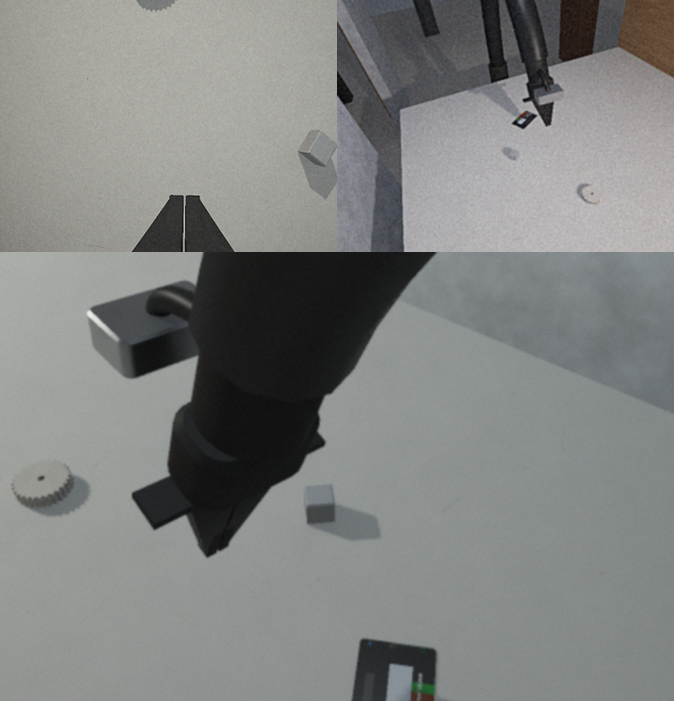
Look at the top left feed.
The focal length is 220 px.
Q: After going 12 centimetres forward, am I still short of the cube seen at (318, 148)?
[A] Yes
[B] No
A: [B] No
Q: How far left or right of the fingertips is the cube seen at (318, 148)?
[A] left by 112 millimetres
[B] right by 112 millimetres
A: [B] right by 112 millimetres
